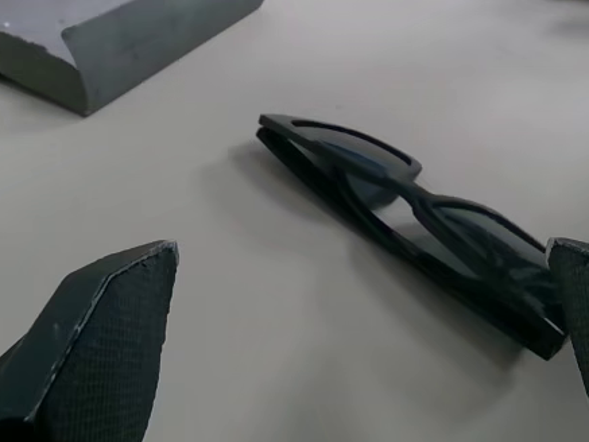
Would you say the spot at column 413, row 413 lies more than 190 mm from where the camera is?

no

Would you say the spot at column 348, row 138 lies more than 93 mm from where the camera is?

yes

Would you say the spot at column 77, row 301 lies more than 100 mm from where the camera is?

no

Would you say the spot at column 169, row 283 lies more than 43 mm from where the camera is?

yes

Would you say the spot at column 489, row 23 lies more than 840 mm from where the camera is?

no

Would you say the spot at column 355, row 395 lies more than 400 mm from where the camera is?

no

